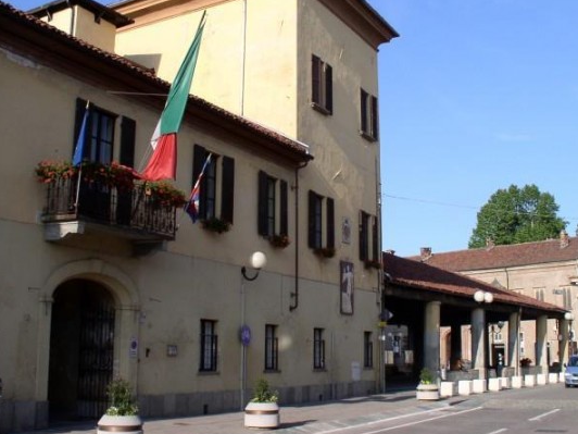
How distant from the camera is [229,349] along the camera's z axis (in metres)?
21.6

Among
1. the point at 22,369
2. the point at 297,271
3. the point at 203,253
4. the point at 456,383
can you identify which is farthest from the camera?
the point at 456,383

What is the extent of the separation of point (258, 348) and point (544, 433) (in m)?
8.76

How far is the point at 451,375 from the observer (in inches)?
1416

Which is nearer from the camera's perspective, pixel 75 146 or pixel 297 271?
pixel 75 146

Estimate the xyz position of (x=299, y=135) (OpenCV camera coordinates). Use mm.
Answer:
(349, -2744, 26096)

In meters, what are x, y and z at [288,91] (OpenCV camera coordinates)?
(-0.02, -4.25, 26.31)

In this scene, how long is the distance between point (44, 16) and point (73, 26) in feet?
3.36

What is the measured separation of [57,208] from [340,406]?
11.9 m

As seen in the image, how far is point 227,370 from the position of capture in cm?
2148

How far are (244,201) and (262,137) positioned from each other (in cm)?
200

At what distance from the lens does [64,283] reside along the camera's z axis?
731 inches

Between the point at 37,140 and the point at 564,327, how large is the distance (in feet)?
144

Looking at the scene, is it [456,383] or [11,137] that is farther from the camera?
[456,383]

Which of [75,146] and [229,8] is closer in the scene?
[75,146]

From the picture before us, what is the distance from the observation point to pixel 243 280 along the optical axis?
22.4m

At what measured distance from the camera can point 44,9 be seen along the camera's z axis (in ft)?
78.1

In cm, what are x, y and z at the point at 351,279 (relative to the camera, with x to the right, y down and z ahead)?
(229, 227, 2848)

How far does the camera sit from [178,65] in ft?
94.7

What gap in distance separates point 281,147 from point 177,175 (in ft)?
16.6

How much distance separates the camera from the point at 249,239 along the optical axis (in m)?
22.8

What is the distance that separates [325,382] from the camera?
26331 mm

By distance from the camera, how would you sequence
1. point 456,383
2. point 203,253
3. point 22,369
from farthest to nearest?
1. point 456,383
2. point 203,253
3. point 22,369
